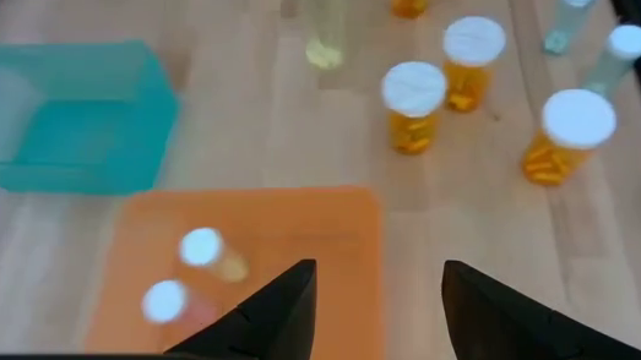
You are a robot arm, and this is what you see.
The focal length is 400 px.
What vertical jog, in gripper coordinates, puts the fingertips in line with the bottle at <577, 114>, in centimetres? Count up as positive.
+3

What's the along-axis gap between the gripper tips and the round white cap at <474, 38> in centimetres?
24

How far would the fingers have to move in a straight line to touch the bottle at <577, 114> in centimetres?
23

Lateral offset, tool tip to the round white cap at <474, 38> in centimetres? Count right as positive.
+9

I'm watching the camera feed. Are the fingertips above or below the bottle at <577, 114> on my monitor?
below

